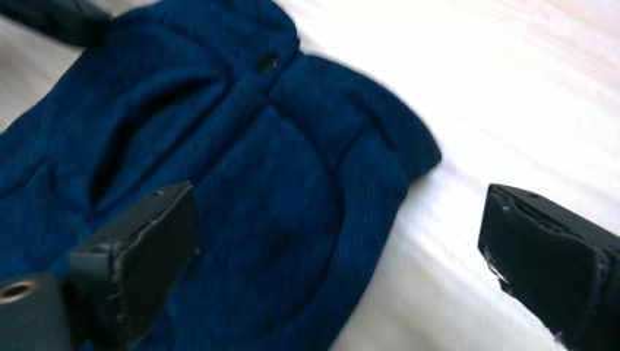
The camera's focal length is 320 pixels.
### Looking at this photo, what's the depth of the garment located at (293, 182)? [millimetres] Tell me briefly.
The garment located at (293, 182) appears at a camera distance of 130 millimetres.

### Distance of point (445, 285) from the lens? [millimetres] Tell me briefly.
Point (445, 285) has a depth from the camera of 126 millimetres.

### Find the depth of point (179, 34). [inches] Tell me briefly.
From the lens, point (179, 34) is about 6.6 inches away.

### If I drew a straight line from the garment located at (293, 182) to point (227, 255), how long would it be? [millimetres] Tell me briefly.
The segment joining the garment located at (293, 182) and point (227, 255) has a length of 38 millimetres.

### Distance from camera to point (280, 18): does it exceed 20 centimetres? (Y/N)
N

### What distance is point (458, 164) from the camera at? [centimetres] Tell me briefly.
Point (458, 164) has a depth from the camera of 14.2 centimetres.

